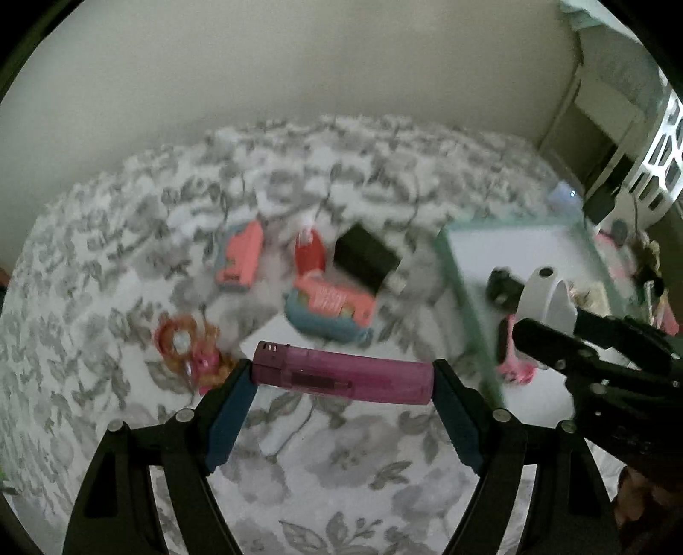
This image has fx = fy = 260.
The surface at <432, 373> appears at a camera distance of 10.6 centimetres.
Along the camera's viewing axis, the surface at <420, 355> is 21.2 centimetres out.
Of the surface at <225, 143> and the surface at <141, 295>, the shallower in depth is the surface at <141, 295>.
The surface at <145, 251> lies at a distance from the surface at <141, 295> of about 6.1 centimetres.
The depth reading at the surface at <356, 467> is 17.0 centimetres.
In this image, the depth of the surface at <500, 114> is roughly 40.6 centimetres.
